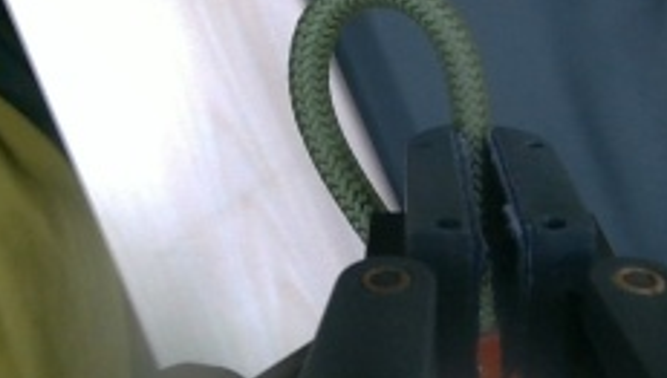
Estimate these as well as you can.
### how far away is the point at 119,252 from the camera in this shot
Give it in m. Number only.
0.311

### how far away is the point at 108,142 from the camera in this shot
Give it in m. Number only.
0.303

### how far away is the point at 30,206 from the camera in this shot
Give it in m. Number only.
0.366

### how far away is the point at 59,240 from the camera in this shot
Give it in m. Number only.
0.370

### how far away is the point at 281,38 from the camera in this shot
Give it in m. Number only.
0.282

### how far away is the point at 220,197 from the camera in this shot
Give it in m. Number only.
0.299

